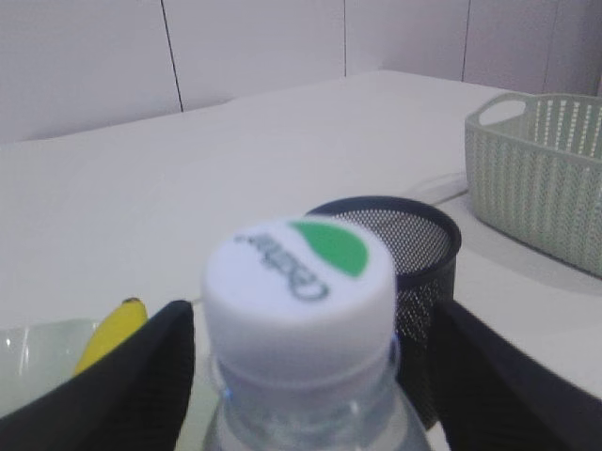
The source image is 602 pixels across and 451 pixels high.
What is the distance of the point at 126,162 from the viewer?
2.158 feet

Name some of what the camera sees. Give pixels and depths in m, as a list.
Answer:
- banana (105, 334): 0.224 m
- plate (28, 349): 0.256 m

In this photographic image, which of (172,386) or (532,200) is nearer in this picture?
(172,386)

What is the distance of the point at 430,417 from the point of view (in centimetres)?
24.6

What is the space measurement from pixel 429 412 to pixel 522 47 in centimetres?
137.9

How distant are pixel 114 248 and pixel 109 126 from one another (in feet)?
1.596

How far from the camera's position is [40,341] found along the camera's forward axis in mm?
258

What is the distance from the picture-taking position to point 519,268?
0.369 m

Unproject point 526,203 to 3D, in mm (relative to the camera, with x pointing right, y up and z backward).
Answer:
(179, 6, -372)

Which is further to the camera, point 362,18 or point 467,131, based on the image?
point 362,18

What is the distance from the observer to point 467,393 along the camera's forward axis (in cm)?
9.3

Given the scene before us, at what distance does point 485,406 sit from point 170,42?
0.886m

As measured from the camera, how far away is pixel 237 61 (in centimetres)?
93.3

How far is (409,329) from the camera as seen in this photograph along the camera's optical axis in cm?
21.3

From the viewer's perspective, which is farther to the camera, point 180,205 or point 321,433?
point 180,205

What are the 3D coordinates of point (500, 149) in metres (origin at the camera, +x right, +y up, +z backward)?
(0.161, 0.049, -0.375)

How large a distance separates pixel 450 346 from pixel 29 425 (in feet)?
0.260

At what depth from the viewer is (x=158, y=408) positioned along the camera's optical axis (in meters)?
0.095
